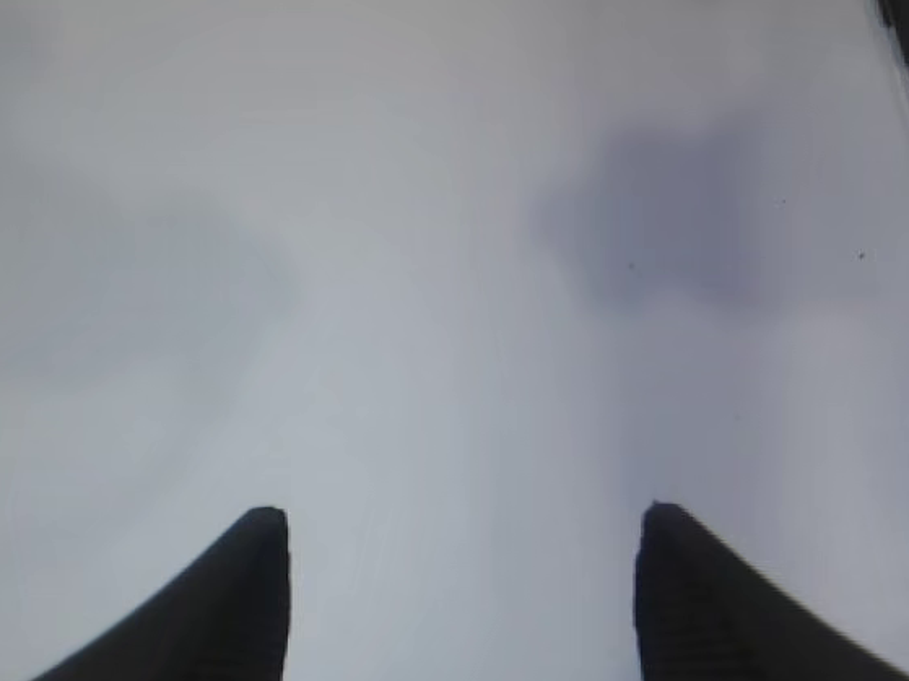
<question>Work out where to send the fingers, relative to themselves, to reach the pen. Answer in a sentence.</question>
<answer>For the tool tip to get to the pen, move it 16.3 cm to the right, 8.2 cm up and 21.9 cm forward.</answer>
